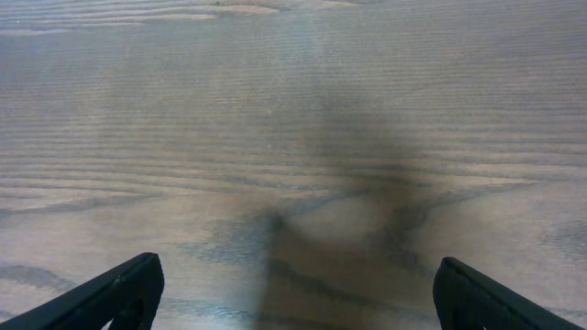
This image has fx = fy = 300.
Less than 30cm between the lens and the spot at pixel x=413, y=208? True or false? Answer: true
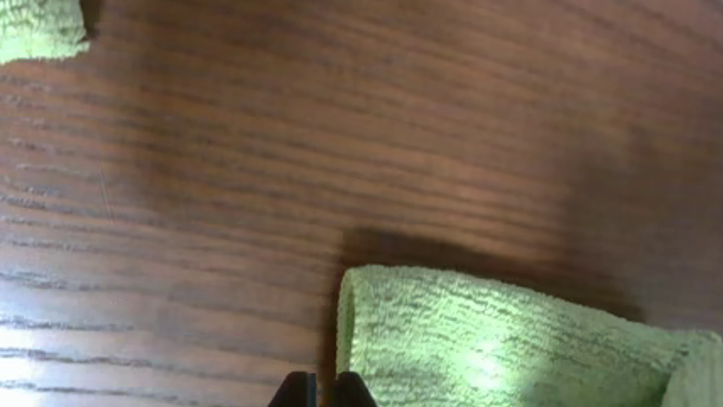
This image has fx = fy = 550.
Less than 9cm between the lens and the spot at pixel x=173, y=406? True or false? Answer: false
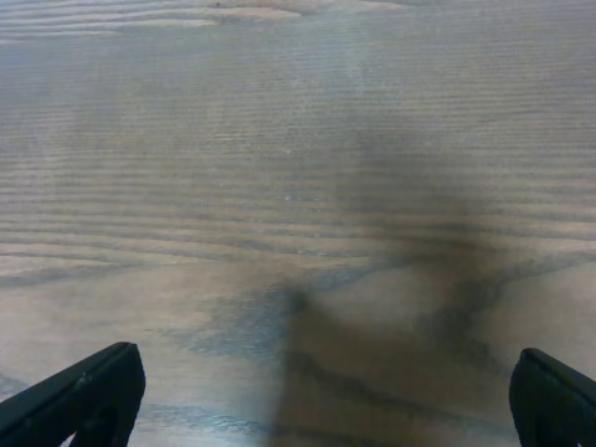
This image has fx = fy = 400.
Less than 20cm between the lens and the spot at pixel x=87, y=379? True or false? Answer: true
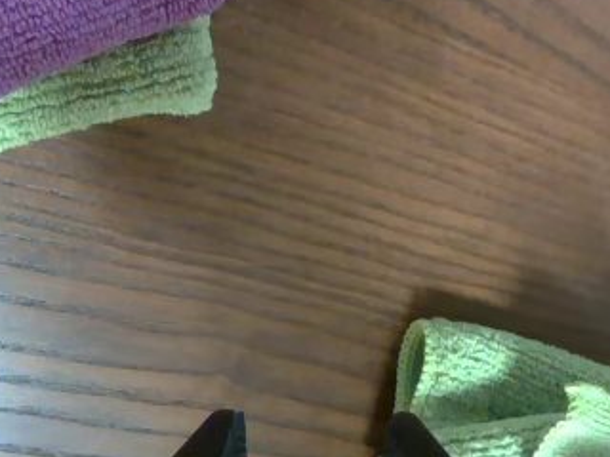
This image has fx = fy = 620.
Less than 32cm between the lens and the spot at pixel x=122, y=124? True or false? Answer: true
